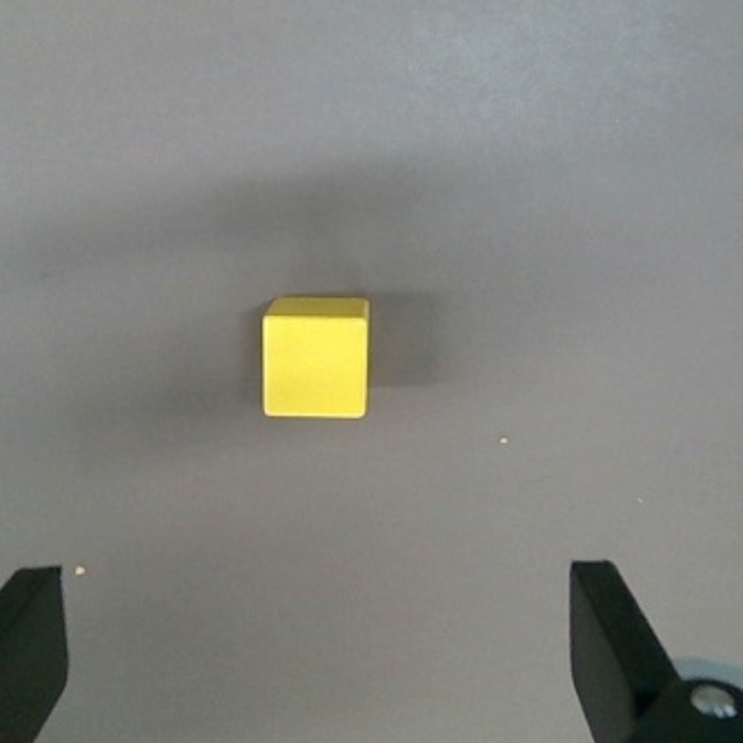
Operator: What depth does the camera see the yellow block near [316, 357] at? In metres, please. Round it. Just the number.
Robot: 0.41
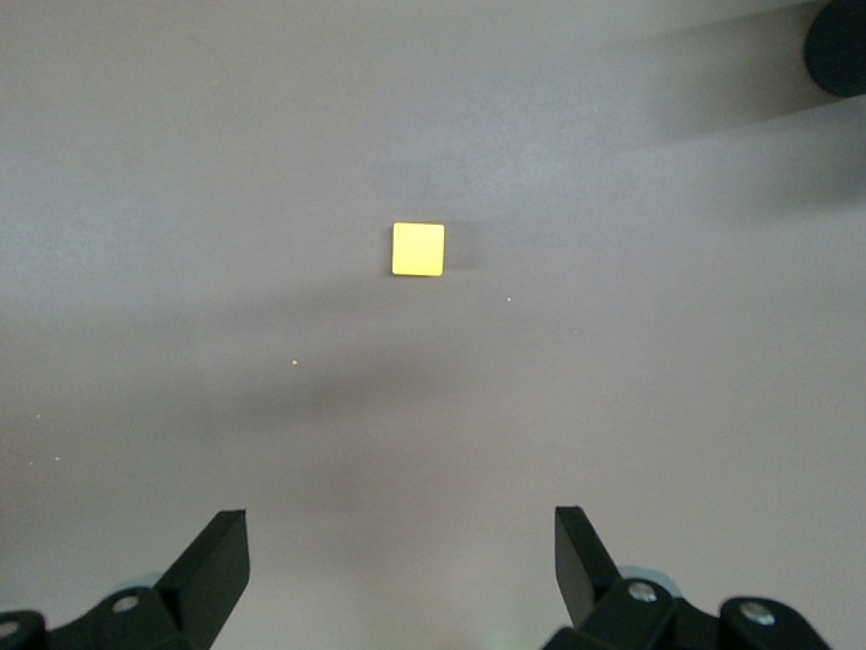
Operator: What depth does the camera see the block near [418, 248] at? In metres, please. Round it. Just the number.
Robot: 0.51
